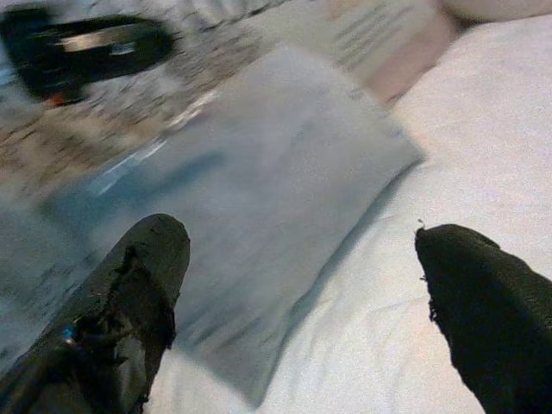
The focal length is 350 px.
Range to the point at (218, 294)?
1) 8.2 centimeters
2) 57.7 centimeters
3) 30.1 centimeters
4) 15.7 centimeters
3
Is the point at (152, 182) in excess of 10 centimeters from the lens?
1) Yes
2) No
1
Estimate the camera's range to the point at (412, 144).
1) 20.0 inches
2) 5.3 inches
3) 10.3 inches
1
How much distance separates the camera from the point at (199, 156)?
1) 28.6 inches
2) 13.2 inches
2
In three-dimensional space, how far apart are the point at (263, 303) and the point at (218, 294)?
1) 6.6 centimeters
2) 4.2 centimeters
2
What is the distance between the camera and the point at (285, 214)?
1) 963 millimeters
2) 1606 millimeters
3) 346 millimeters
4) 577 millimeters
3
